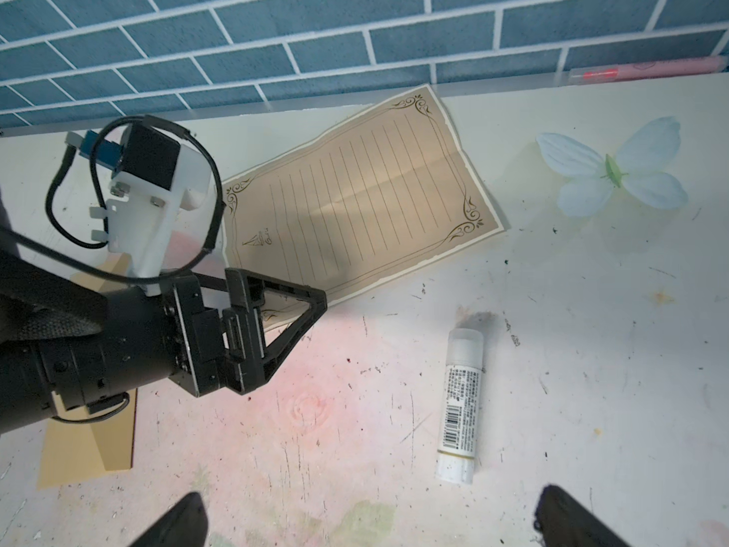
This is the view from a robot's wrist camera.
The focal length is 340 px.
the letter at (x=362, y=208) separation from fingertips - 27.5 centimetres
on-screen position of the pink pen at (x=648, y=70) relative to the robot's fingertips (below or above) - above
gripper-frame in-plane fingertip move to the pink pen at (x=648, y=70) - 25.4 centimetres right, then 13.4 centimetres up
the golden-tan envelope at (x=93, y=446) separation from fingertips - 35.7 centimetres
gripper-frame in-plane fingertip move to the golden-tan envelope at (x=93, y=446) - 26.2 centimetres left, then 16.5 centimetres down
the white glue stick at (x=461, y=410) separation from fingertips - 15.0 centimetres
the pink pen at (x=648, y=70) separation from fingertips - 41.3 centimetres
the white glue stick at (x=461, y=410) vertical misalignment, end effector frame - 7.0 centimetres down
